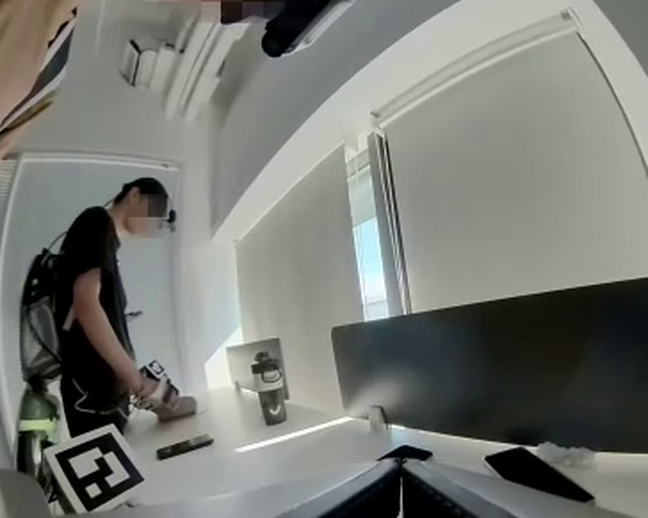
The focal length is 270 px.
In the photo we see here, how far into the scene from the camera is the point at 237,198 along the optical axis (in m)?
1.565

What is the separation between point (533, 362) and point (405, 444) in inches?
11.18

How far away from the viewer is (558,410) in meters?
0.232

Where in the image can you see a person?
[100,319]

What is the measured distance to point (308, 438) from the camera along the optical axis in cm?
53.4

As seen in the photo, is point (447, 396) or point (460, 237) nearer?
point (447, 396)

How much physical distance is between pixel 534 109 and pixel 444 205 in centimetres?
36.0

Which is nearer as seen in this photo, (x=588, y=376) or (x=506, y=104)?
(x=588, y=376)

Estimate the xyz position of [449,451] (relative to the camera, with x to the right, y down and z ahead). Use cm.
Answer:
(19.4, 31.6, 33.4)

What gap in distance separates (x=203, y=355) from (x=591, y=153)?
211.9cm

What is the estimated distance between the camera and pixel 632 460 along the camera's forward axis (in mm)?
129

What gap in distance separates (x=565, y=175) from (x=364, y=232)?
0.659 m

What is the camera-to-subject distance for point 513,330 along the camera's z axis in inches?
12.19

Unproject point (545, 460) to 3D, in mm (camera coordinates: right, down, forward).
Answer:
(289, 267, 213)

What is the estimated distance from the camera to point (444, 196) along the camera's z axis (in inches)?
28.74

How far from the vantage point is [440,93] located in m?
0.781

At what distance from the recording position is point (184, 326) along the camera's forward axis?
69.05 inches

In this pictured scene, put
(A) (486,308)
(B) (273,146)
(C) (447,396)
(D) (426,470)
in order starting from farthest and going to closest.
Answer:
1. (B) (273,146)
2. (C) (447,396)
3. (A) (486,308)
4. (D) (426,470)
